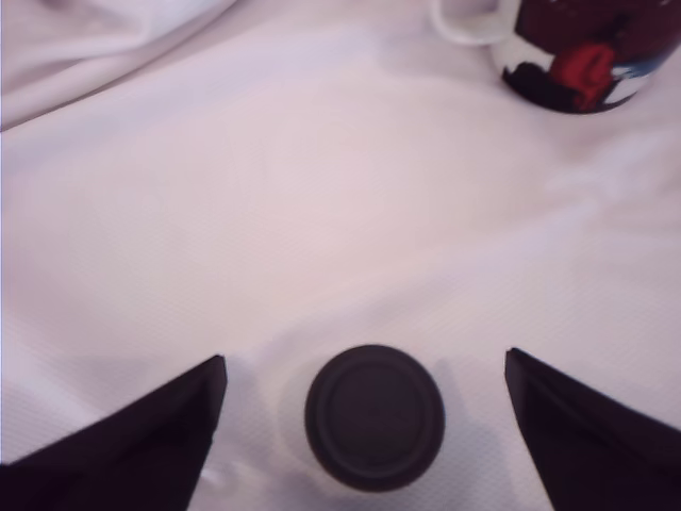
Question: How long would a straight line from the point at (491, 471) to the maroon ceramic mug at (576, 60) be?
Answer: 14.8 centimetres

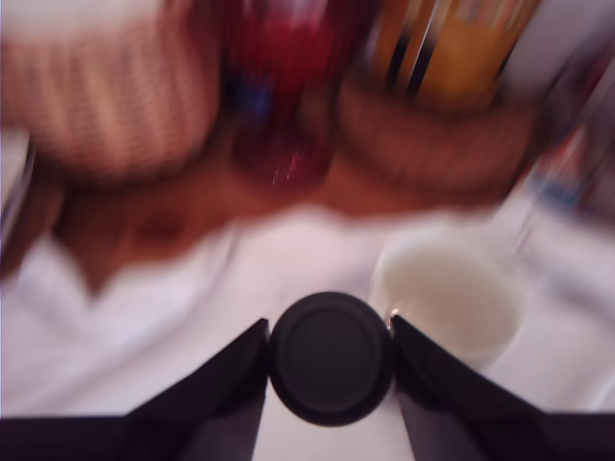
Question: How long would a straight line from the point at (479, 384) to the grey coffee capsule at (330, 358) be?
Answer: 3.6 centimetres

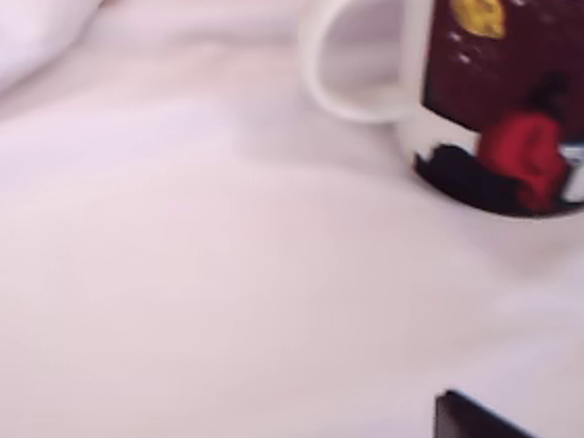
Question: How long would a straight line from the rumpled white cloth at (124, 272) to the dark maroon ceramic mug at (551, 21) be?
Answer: 12.2 centimetres

